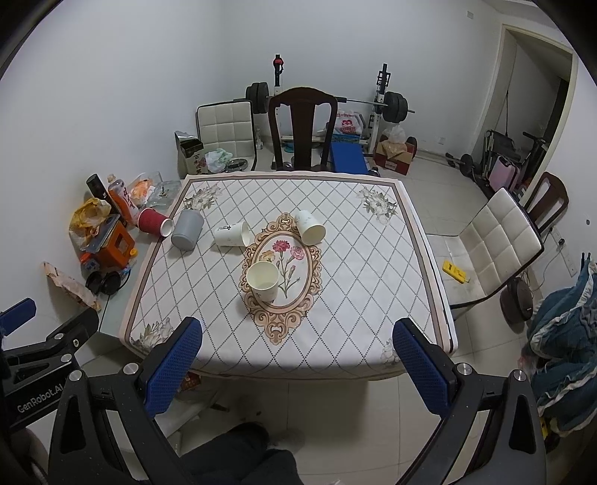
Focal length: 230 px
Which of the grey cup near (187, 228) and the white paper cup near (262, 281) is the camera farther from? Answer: The grey cup.
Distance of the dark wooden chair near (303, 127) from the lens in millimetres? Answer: About 1263 mm.
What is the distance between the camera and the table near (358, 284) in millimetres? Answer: About 587 mm.
